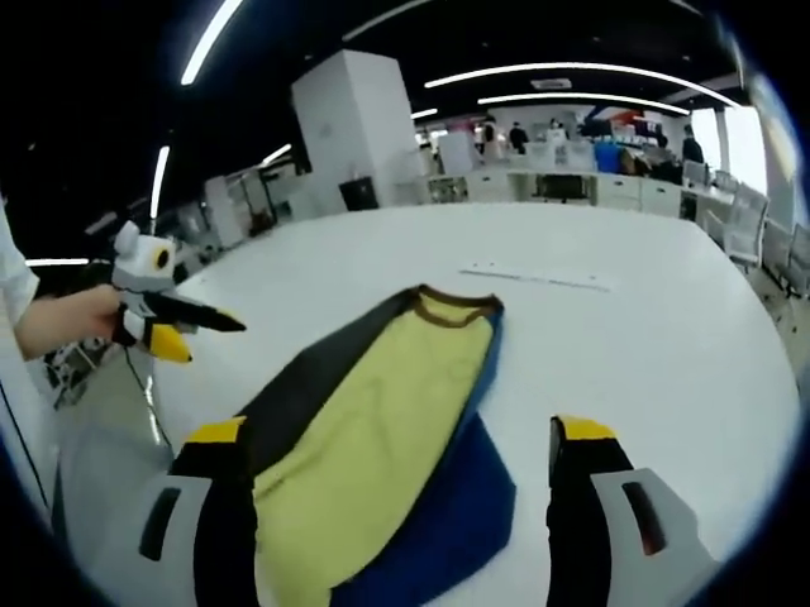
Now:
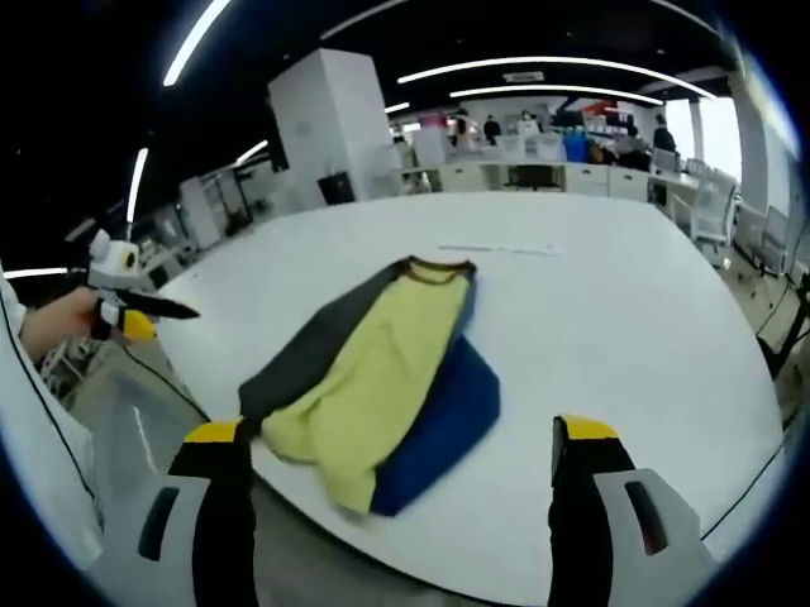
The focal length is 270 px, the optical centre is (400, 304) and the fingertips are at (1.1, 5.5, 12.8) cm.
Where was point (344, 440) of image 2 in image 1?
[305, 543]
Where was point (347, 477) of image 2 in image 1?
[303, 595]
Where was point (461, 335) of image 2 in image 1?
[475, 412]
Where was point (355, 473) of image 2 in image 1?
[312, 592]
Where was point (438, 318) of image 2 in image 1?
[446, 379]
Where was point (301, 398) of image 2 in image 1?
[264, 473]
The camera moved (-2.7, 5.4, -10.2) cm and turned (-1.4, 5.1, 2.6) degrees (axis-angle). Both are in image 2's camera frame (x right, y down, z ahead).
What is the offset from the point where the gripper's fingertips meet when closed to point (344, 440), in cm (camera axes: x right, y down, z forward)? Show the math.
In image 1: (305, 543)
Lens distortion: too large to triangulate
Depth by eye ≈ 23.8 cm
Right of the camera ≈ -5.5 cm
Down from the camera ≈ 13.4 cm
Offset = (right, down, depth) − fingertips = (-5.5, 13.4, 23.8) − (1.1, 5.5, 12.8) = (-6.6, 7.9, 11.0) cm
Between the fingers? no
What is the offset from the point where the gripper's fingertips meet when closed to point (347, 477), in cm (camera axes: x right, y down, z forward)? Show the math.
In image 1: (303, 595)
Lens distortion: too large to triangulate
Depth by eye ≈ 19.5 cm
Right of the camera ≈ -4.6 cm
Down from the camera ≈ 14.9 cm
Offset = (right, down, depth) − fingertips = (-4.6, 14.9, 19.5) − (1.1, 5.5, 12.8) = (-5.7, 9.4, 6.7) cm
Between the fingers? no
